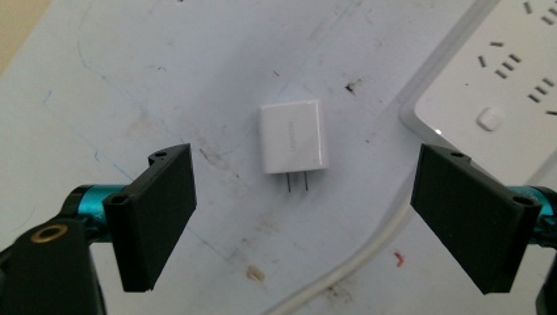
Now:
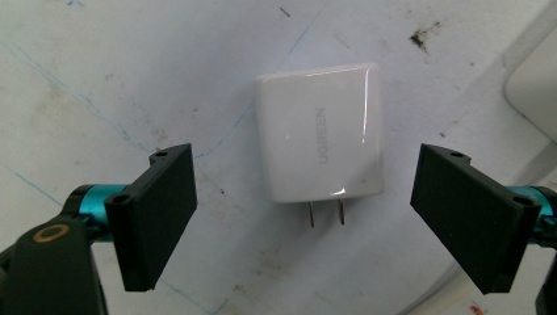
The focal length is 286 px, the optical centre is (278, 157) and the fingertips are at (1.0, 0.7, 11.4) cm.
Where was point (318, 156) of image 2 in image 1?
[290, 147]
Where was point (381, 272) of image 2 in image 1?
[335, 228]
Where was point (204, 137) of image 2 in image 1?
[228, 142]
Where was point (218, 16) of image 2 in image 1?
[239, 75]
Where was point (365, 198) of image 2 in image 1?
[323, 179]
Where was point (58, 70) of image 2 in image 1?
[147, 104]
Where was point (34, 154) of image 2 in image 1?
[126, 152]
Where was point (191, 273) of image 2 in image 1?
[214, 230]
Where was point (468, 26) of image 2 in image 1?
[376, 81]
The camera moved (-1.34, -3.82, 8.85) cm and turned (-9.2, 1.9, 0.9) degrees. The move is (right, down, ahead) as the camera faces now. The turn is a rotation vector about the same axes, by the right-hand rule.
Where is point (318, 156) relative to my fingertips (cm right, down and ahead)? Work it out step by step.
Match in image 1: (290, 147)
Lens distortion: small
With the camera's turn undone = (290, 147) rotated by (9.2, -1.9, -0.9) degrees = (280, 100)
Parallax in y = 100 - 156 = -56 px
Pixels from centre = 100 - 157 = -57 px
Depth = (focal length * move down - pixels from centre * move ahead) / parallax = (286 * (-3.82) - (-57) * 8.85) / (-56) = (-1092.52 - (-504.45)) / (-56) = -588.07 / (-56) = 10.5 cm
Right of the camera = (x - centre x) * depth / focal length = (318 - 278) * 10.5 / 286 = 1.5 cm
Down from the camera = (y - centre y) * depth / focal length = (156 - 157) * 10.5 / 286 = 0.0 cm
From the fingertips = (right, down, depth) - fingertips = (1.5, 0.0, 10.5) - (1.0, 0.7, 11.4) = (0.5, -0.7, -0.9) cm
Between the fingers? maybe
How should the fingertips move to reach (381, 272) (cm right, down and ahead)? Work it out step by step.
Match in image 1: (335, 228)
Lens distortion: small
With the camera's turn undone = (335, 228) rotated by (9.2, -1.9, -0.9) degrees = (325, 180)
Parallax in y = 180 - 272 = -92 px
Pixels from centre = 180 - 157 = 23 px
Depth = (focal length * move down - pixels from centre * move ahead) / parallax = (286 * (-3.82) - 23 * 8.85) / (-92) = (-1092.52 - 203.55) / (-92) = -1296.07 / (-92) = 14.1 cm
Right of the camera = (x - centre x) * depth / focal length = (381 - 278) * 14.1 / 286 = 5.1 cm
Down from the camera = (y - centre y) * depth / focal length = (272 - 157) * 14.1 / 286 = 5.7 cm
From the fingertips = (right, down, depth) - fingertips = (5.1, 5.7, 14.1) - (1.0, 0.7, 11.4) = (4.1, 5.0, 2.7) cm
Between the fingers? no
